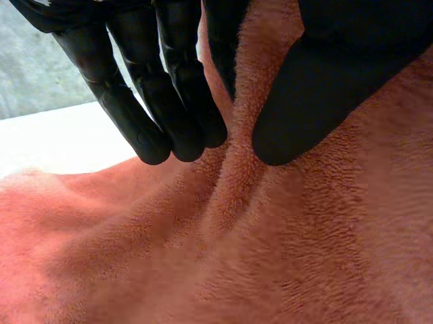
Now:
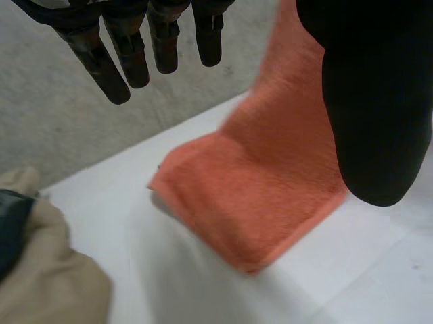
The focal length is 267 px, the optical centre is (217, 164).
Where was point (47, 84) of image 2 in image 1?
out of view
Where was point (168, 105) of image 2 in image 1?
[15, 90]
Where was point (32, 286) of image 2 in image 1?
out of view
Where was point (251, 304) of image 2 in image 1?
out of view
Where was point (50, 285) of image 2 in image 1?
out of view
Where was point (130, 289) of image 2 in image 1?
out of view
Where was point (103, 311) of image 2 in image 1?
out of view
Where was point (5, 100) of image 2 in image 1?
out of view
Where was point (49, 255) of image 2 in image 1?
out of view
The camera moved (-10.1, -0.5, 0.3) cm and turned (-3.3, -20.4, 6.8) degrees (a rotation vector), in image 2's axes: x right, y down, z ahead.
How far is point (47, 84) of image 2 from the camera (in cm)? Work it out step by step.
Same point in image 1: out of view, so can't triangulate
Depth by eye ≈ 51.5 cm
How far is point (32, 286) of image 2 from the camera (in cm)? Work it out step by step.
Same point in image 1: out of view, so can't triangulate
Depth by eye ≈ 23.5 cm
